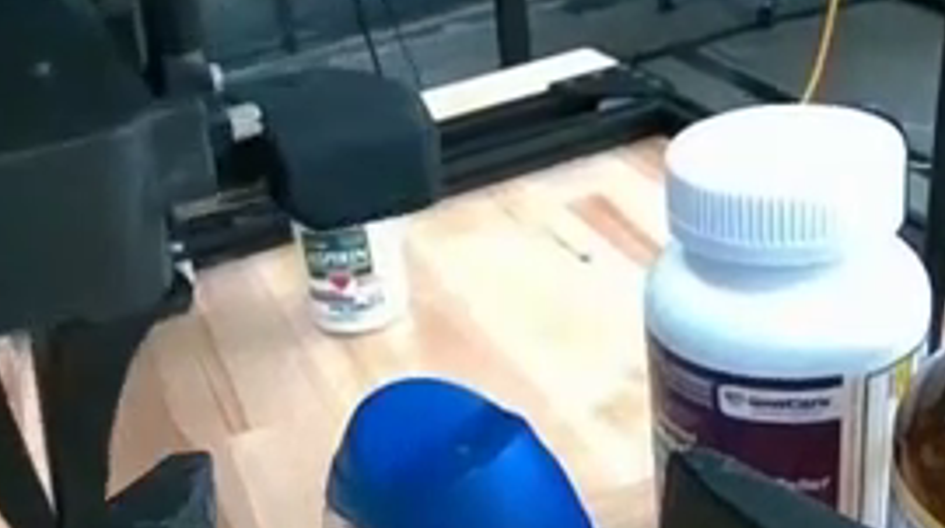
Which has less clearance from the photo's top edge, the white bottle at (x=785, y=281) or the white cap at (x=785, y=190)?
the white cap
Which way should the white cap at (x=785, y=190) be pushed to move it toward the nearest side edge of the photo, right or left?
right
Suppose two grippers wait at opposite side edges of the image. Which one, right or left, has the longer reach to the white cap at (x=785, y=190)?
left
